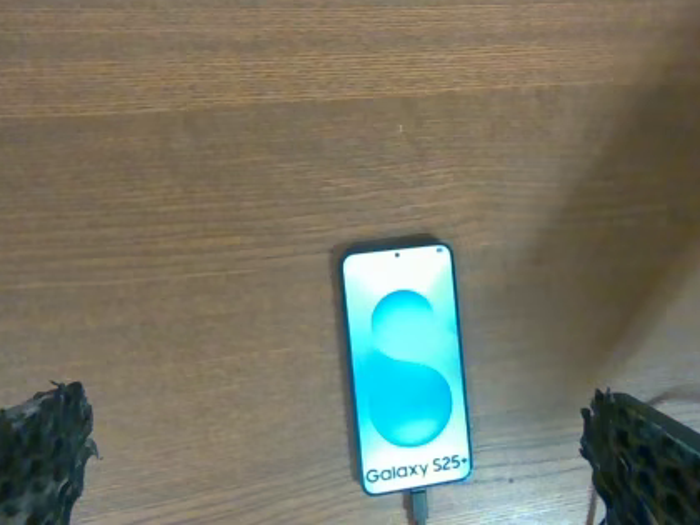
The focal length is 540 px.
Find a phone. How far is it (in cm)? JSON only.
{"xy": [400, 289], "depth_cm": 35.2}
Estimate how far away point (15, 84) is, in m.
0.325
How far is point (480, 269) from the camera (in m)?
0.373
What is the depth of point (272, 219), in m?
0.350
